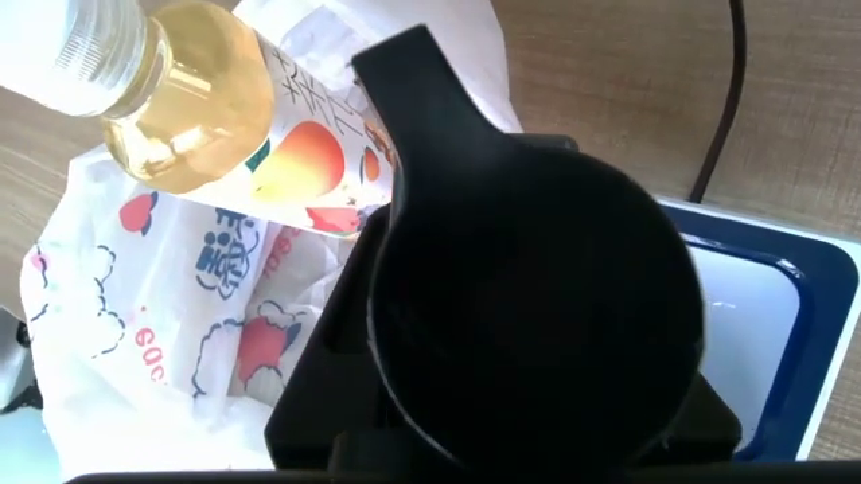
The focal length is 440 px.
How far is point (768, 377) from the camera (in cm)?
13.7
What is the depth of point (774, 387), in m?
0.136
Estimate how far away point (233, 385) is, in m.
0.279
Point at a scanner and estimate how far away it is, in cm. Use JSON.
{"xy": [767, 336], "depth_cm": 13.8}
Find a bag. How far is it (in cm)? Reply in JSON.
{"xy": [121, 309], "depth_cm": 26.3}
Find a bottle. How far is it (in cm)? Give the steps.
Pixel: (202, 94)
Edges: (139, 179), (247, 26)
Size in pixels = sqrt((247 - 139)^2 + (179 - 26)^2) = 187 px
True size ≈ 6.1 cm
Distance from the camera = focal length * true size / size in pixels = 440 * 6.1 / 187 = 14.4 cm
